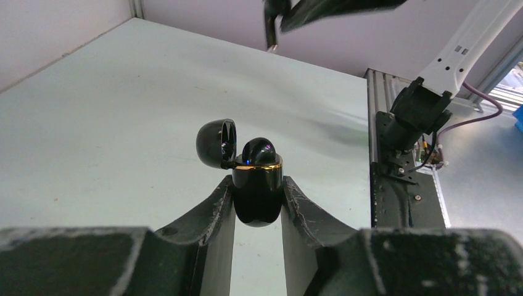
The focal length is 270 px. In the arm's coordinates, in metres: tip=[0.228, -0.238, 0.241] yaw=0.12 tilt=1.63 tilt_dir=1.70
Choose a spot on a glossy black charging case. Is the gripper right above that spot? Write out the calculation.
Glossy black charging case: at (258, 200)
Where the gripper would land: (260, 182)
Offset right in the picture ≈ -0.004 m
Offset up in the picture ≈ -0.029 m
Picture right, in the arm's axes = (cos(yaw), sin(yaw)) = (cos(0.12), sin(0.12)) = (0.993, 0.120)
Picture up, in the arm's axes = (-sin(yaw), cos(yaw)) = (-0.120, 0.993)
Move = offset right · picture right + offset up · picture up = -0.004 · (0.993, 0.120) + (-0.029) · (-0.120, 0.993) = (0.000, -0.029) m
Target = tip + move = (0.228, -0.238) + (0.000, -0.029) = (0.228, -0.267) m
Length of the move = √(0.000² + (-0.029)²) = 0.029 m
Lined up (within 0.02 m)? 0.029 ≥ 0.02, so no
